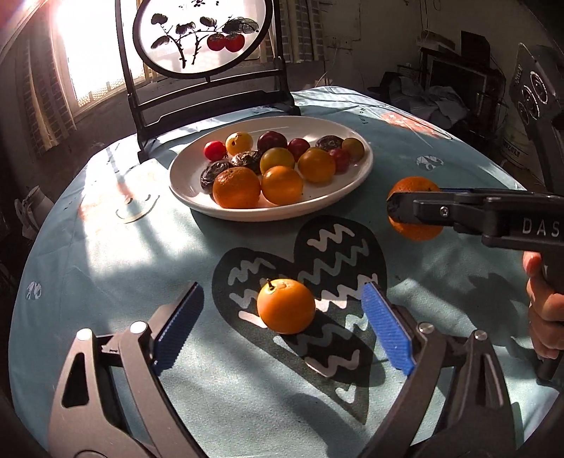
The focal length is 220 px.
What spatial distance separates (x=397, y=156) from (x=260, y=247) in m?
0.24

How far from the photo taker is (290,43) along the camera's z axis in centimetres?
70.4

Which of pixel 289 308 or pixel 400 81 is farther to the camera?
pixel 400 81

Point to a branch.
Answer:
(197, 43)

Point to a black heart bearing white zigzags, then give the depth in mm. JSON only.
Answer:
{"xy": [338, 246], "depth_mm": 182}

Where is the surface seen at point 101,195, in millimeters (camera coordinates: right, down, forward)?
(-306, -48, 270)

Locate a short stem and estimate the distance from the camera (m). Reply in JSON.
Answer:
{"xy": [270, 285], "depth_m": 0.121}

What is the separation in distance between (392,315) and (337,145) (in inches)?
9.21

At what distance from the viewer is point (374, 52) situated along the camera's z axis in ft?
3.18

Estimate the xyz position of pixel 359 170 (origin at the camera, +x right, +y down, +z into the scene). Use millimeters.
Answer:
(90, -62, 236)

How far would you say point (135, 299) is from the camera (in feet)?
0.49

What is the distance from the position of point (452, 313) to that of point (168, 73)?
1.951 feet

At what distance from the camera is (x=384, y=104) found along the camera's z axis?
491mm

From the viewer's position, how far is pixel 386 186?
23.6 centimetres

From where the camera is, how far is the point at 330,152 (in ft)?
0.80

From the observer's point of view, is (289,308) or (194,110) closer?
(289,308)

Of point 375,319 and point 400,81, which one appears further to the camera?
point 400,81

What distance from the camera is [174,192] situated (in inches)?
7.81

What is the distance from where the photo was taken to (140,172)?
1.023ft

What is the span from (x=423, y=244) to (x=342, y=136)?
200mm
